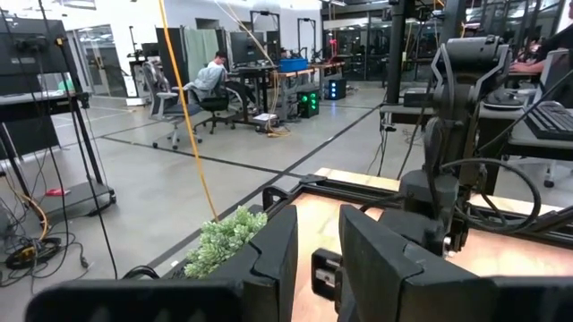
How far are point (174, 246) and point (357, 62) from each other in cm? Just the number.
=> 487
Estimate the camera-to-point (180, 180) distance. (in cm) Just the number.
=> 298
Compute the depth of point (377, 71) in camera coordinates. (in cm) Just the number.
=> 547
